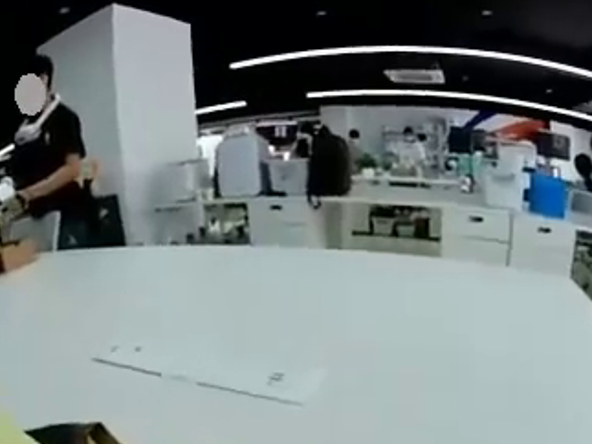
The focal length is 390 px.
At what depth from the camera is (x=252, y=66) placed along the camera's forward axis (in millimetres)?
5552

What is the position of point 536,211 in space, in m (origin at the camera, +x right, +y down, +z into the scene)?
(1.417, -0.166, 2.021)

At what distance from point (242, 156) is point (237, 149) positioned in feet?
0.20

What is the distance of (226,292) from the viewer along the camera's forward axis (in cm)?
66.9

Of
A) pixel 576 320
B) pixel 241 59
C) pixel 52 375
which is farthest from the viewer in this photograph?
pixel 241 59

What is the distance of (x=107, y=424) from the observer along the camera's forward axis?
0.30 meters

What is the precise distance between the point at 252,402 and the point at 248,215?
6.913ft

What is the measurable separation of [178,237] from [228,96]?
13.208 feet

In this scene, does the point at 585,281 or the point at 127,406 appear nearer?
the point at 127,406

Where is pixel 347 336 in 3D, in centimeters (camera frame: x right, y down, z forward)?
(6.7, 14.4, 47.6)

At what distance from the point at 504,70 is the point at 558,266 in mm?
4682

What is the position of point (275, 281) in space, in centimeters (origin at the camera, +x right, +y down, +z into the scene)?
(-3.8, 11.2, 72.2)

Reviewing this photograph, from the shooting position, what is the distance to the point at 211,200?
8.278 ft

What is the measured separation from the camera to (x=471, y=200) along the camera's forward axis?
7.370 feet

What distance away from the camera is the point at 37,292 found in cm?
77.3

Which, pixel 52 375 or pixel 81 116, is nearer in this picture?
pixel 52 375

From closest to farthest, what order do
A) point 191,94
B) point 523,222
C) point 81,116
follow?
point 523,222
point 81,116
point 191,94

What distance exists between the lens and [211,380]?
37.8 cm

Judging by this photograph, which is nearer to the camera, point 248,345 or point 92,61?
point 248,345

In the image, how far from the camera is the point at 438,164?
5.62m

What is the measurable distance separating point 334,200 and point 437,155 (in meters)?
4.09

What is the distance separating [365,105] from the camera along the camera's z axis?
631.9 cm

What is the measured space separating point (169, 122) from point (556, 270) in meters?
2.98
